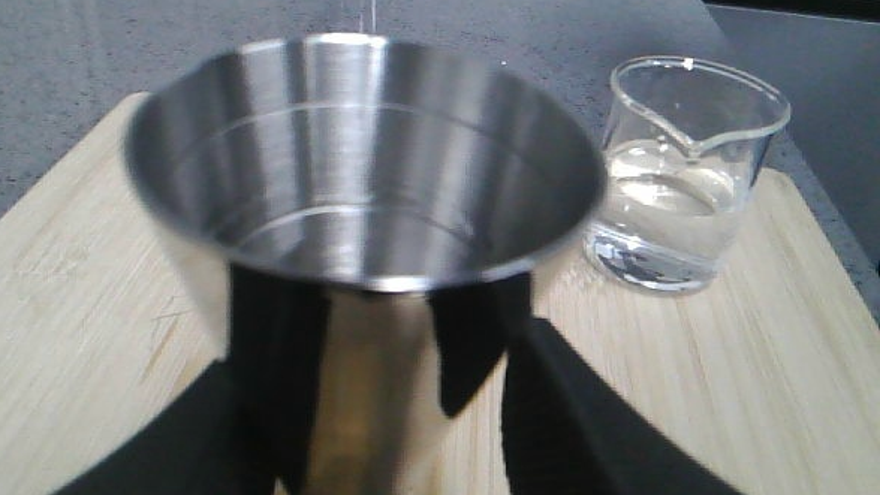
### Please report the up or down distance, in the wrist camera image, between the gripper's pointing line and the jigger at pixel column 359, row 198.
up by 3.0 centimeters

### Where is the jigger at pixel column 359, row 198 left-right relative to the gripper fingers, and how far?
left by 0.6 centimeters

